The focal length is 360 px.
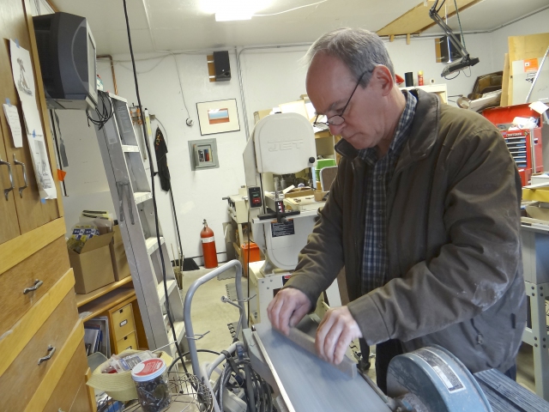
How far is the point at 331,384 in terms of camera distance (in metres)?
0.69

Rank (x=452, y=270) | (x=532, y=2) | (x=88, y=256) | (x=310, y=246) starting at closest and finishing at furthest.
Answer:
1. (x=452, y=270)
2. (x=310, y=246)
3. (x=88, y=256)
4. (x=532, y=2)

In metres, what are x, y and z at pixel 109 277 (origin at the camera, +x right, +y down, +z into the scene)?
(-0.97, 0.42, 2.10)

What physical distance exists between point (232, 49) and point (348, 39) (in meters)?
3.80

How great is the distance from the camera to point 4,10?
0.94m

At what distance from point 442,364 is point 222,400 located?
2.07 ft

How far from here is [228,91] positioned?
4414 millimetres

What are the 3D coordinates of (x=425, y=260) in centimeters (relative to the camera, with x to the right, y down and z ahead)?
(36, 13, 85)

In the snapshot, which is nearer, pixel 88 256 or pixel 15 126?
pixel 15 126

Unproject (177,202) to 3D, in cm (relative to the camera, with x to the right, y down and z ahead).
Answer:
(-120, -5, 446)

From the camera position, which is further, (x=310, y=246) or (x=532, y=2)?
(x=532, y=2)

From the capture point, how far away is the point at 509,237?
719 millimetres

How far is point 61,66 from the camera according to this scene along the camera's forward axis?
133cm

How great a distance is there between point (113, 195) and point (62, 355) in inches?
44.8

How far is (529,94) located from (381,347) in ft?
11.7

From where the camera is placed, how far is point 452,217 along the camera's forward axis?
79cm

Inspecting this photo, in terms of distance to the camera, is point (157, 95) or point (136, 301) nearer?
point (136, 301)

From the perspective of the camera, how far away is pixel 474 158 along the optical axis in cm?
79

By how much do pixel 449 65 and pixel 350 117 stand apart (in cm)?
244

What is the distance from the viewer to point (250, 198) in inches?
78.7

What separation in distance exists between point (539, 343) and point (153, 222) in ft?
7.55

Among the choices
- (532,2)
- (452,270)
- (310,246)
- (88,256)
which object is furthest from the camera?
(532,2)

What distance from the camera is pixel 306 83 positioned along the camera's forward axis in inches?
39.7
